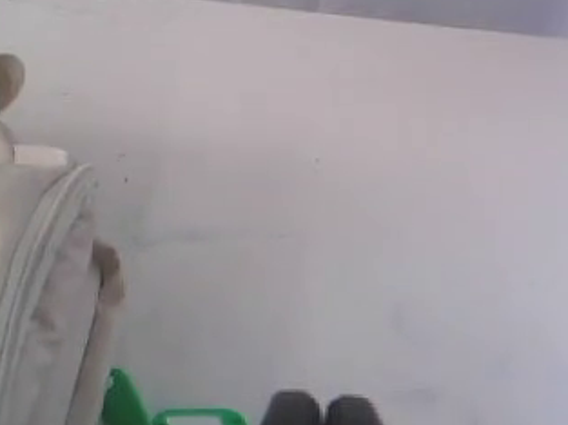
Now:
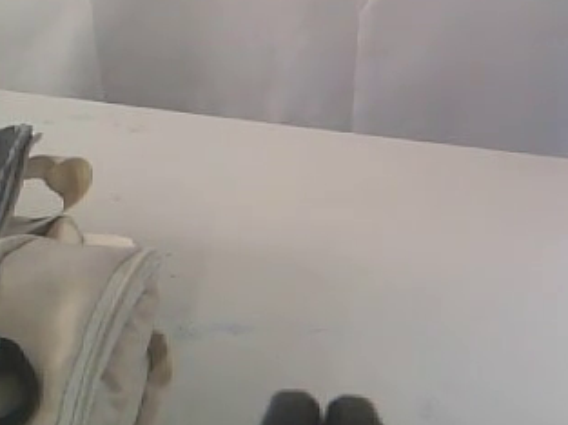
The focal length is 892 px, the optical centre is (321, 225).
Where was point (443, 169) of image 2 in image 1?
[417, 53]
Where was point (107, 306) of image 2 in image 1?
[36, 235]
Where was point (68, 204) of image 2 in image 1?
[1, 106]
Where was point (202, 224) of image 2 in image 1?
[156, 120]
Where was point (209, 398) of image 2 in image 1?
[166, 313]
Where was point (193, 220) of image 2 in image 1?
[146, 116]
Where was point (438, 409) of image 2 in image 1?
[409, 318]
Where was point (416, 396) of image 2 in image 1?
[386, 305]
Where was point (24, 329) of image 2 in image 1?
out of view
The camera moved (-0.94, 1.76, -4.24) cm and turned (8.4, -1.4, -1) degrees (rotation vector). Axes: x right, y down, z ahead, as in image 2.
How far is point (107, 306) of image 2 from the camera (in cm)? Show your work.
Match in image 1: (36, 235)
Lens distortion: small
Corrected for the turn = (36, 235) rotated by (-8.4, 1.4, 1) degrees = (55, 362)
Disparity in y = 362 - 306 = 56 px
Pixels from centre = 362 - 225 = 137 px
Depth = (focal length × move down - pixels from centre × move ahead) / disparity = (892 × 1.76 - 137 × (-4.24)) / 56 = (1569.92 - (-580.88)) / 56 = 2150.8 / 56 = 38.4 cm
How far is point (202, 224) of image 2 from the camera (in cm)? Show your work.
Match in image 1: (156, 120)
Lens distortion: small
Corrected for the turn = (156, 120) rotated by (-8.4, 1.4, 1) degrees = (180, 249)
Disparity in y = 249 - 224 = 25 px
Pixels from centre = 249 - 225 = 24 px
Depth = (focal length × move down - pixels from centre × move ahead) / disparity = (892 × 1.76 - 24 × (-4.24)) / 25 = (1569.92 - (-101.76)) / 25 = 1671.68 / 25 = 66.9 cm
